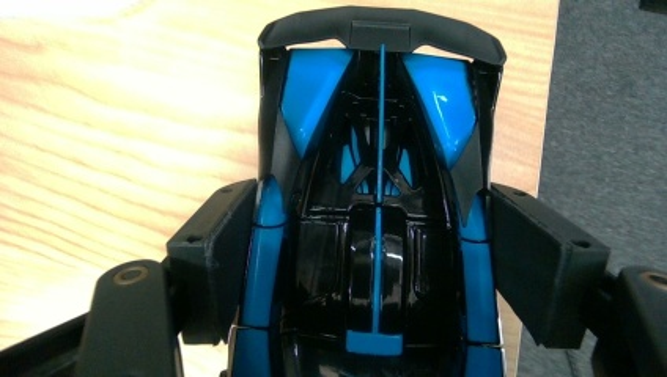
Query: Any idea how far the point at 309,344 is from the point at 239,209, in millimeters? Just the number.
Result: 37
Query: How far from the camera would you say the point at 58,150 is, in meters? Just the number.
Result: 0.143
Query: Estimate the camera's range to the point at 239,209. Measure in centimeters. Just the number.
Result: 8.0
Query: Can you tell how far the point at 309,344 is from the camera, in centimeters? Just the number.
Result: 8.2
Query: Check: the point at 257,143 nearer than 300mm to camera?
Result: Yes
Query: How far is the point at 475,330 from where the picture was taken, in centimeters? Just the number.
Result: 7.8
